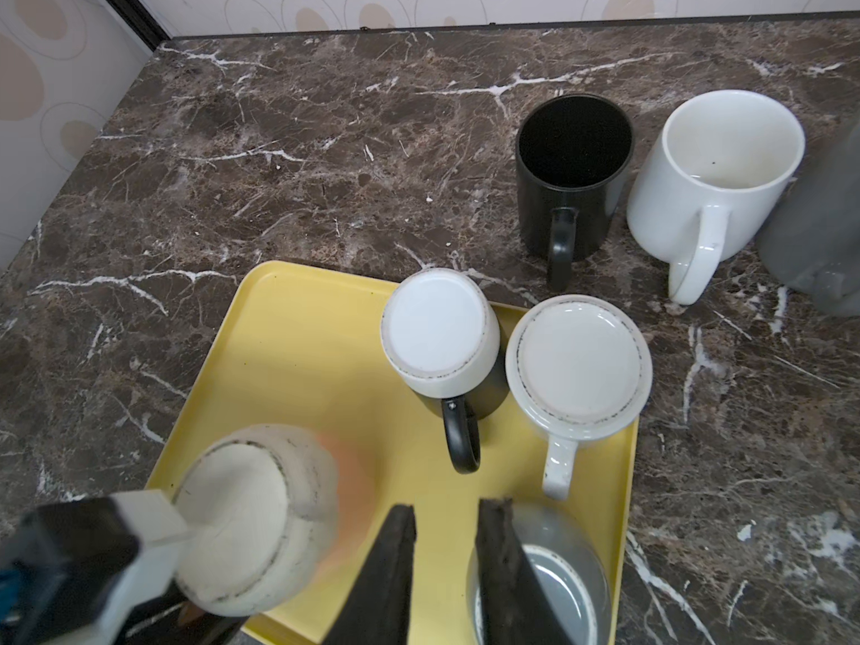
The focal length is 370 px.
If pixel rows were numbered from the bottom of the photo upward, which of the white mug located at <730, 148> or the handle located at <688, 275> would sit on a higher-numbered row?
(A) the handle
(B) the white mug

(B) the white mug

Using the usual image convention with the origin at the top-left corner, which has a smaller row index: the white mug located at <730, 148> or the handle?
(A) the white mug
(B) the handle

(A) the white mug

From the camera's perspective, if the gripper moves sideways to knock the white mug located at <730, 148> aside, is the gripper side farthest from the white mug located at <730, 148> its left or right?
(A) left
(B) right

(A) left

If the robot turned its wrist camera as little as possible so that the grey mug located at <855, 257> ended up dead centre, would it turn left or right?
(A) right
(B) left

(A) right

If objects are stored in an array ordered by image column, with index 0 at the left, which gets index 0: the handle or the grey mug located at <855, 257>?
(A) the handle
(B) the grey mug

(A) the handle

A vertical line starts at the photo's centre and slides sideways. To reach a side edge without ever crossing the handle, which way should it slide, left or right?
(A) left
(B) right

(A) left

